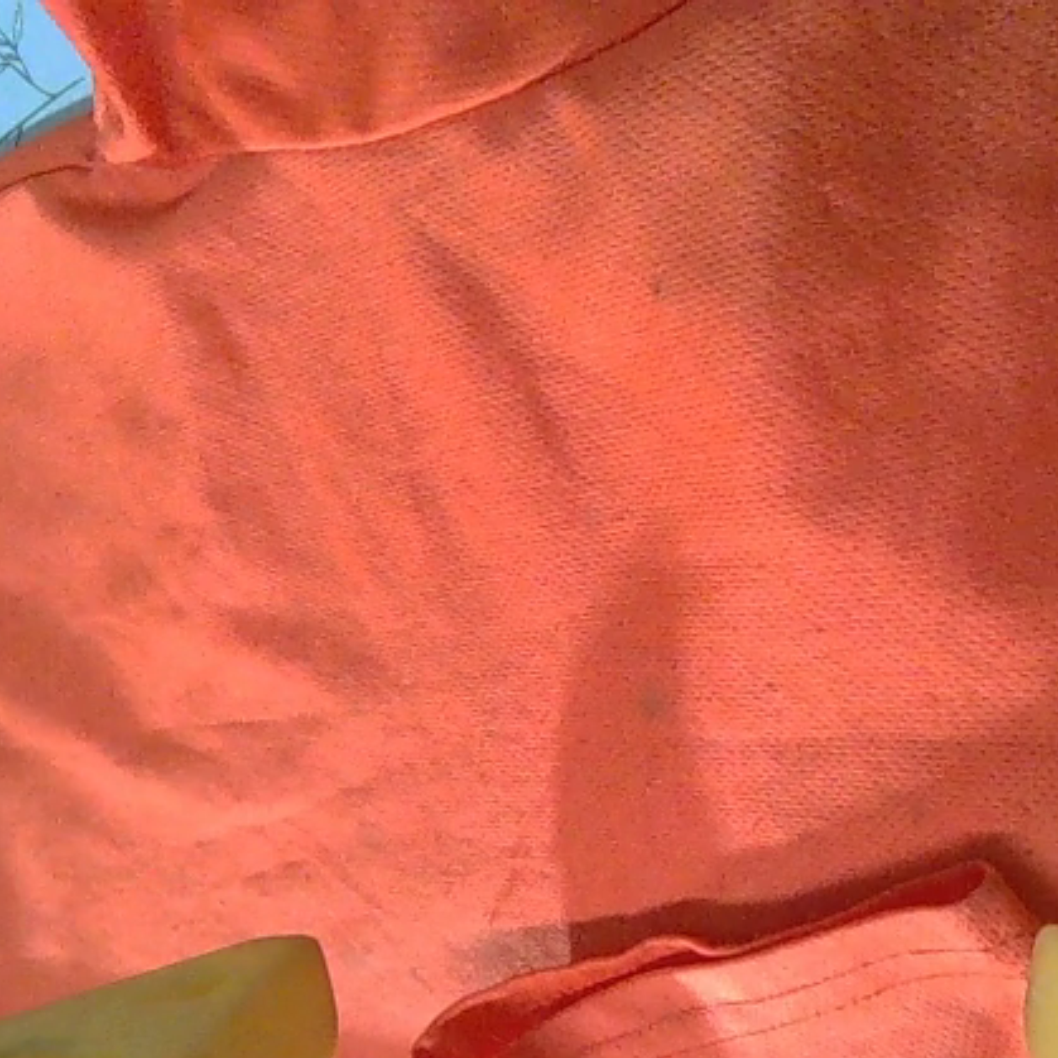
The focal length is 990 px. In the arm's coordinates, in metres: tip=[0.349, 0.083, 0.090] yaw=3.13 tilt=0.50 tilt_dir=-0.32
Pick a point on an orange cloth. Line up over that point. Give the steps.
Orange cloth: pixel (647, 518)
Where the gripper would land: (897, 694)
Gap right in the picture ~ -0.045 m
Gap up in the picture ~ 0.025 m
Picture right, in the arm's axes = (cos(yaw), sin(yaw)) = (cos(3.13), sin(3.13)) = (-1.000, 0.012)
Picture up, in the arm's axes = (-sin(yaw), cos(yaw)) = (-0.012, -1.000)
Move = gap right * picture right + gap up * picture up = -0.045 * (-1.000, 0.012) + 0.025 * (-0.012, -1.000) = (0.045, -0.026) m
Goal = tip + move = (0.349, 0.083) + (0.045, -0.026) = (0.394, 0.057) m
Distance to move = sqrt(0.045**2 + (-0.026)**2) = 0.052 m
Lined up before moving (within 0.02 m)? 0.052 >= 0.02, so no
